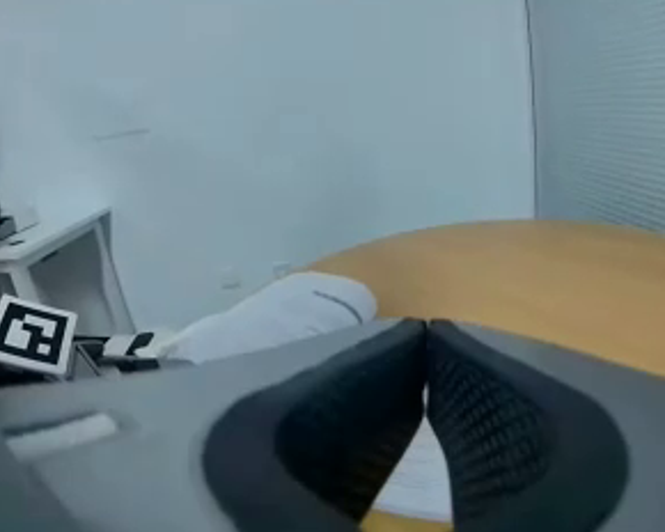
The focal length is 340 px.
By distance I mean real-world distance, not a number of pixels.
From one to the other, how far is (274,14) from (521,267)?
4.530ft

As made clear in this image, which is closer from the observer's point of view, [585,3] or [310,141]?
[585,3]

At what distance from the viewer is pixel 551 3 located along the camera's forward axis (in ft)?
2.587

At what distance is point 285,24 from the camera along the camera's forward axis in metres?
1.250

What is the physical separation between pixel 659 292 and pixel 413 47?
132.6 cm

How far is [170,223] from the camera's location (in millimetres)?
1638

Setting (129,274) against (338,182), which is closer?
(338,182)

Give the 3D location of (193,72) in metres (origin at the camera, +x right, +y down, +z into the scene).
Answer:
(-0.643, -0.783, 1.352)

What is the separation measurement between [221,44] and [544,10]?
133.6cm

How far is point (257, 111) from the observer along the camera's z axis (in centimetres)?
141.0

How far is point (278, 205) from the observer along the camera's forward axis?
1.576m

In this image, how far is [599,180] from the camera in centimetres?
83.9

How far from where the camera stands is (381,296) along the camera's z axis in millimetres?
628

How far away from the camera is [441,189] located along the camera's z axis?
1.514 m

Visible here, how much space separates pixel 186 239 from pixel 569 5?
1.846 meters

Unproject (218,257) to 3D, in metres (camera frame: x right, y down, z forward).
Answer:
(-0.532, -0.024, 1.697)

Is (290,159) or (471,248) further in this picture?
(290,159)

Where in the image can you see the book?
(278, 310)
